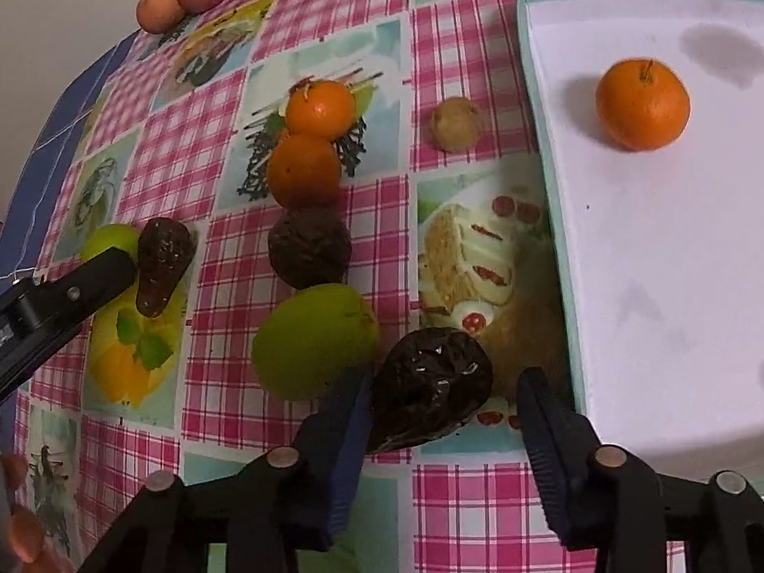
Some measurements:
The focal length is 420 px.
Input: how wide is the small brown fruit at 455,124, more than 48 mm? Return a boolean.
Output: False
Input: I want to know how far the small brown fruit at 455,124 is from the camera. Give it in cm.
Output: About 17 cm.
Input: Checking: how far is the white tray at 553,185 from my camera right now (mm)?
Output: 137 mm from the camera.
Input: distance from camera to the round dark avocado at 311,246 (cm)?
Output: Roughly 16 cm.
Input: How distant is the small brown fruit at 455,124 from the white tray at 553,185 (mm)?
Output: I get 57 mm.
